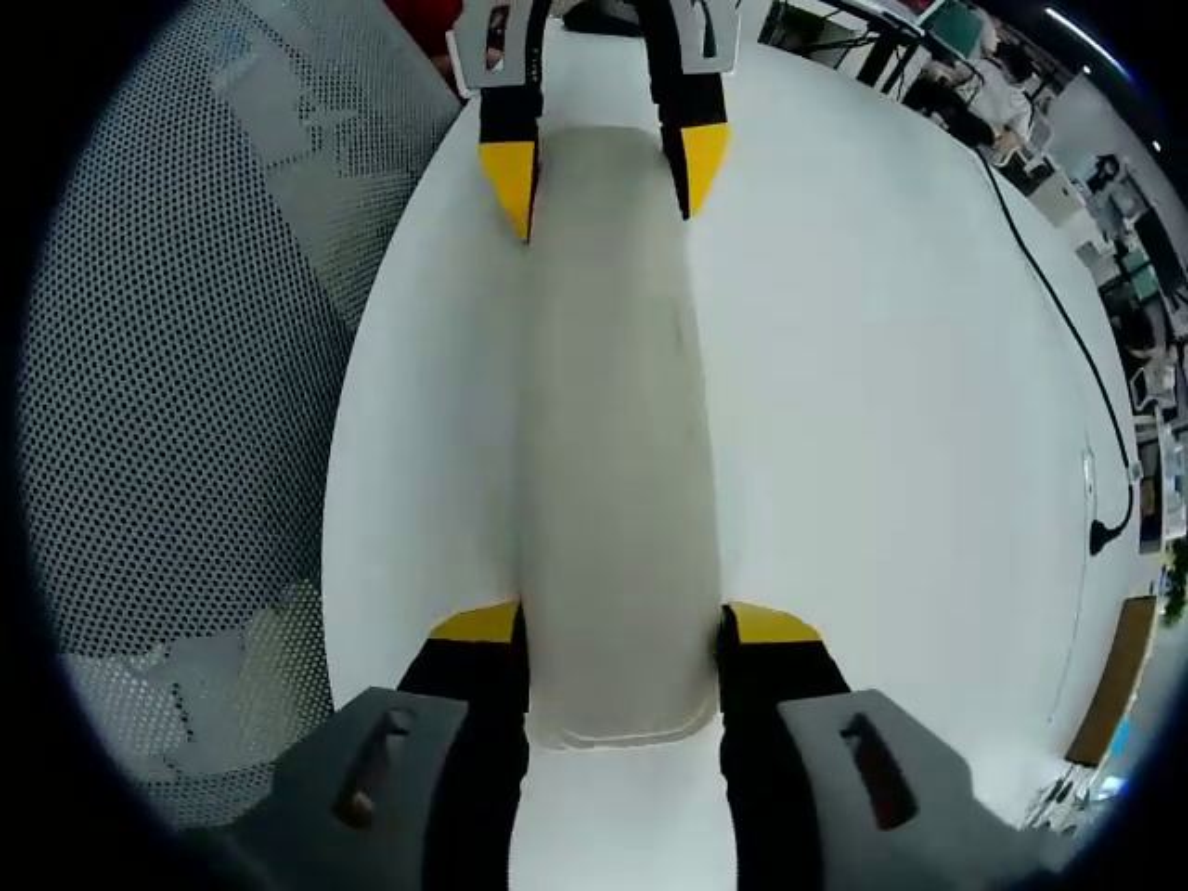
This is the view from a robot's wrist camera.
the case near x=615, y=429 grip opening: 5.4 cm.
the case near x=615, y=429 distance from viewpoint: 10.8 cm.
